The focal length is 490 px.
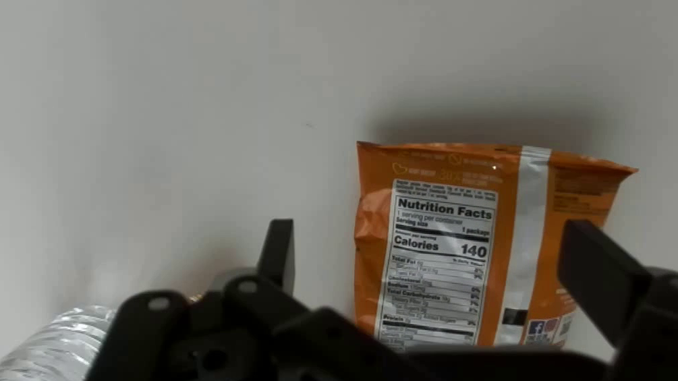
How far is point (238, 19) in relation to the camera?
261mm

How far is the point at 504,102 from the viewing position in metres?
0.273

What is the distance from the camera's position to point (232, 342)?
0.369 ft

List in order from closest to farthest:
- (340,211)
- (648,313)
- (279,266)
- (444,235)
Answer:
1. (648,313)
2. (279,266)
3. (444,235)
4. (340,211)

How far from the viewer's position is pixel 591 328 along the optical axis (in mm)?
298

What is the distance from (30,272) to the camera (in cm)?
28.4

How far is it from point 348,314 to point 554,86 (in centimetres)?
17.4

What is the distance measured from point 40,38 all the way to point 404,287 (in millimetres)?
235

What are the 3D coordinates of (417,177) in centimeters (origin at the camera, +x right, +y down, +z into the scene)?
(4.1, -0.7, 25.7)

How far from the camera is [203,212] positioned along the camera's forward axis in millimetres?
280

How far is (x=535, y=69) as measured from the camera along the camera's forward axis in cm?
27.0

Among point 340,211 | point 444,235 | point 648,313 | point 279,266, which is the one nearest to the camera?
point 648,313

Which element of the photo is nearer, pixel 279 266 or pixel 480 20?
pixel 279 266

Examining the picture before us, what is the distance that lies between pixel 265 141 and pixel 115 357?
0.627 ft

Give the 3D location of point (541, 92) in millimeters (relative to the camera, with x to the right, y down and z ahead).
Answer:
(111, -54, 272)

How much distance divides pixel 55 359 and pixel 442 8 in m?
0.255

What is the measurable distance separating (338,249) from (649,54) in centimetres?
20.2

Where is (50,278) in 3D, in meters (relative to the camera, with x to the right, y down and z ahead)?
(-0.165, 0.050, 0.285)

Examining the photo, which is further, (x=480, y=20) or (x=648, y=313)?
(x=480, y=20)

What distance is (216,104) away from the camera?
0.883ft

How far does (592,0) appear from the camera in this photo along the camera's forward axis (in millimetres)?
263
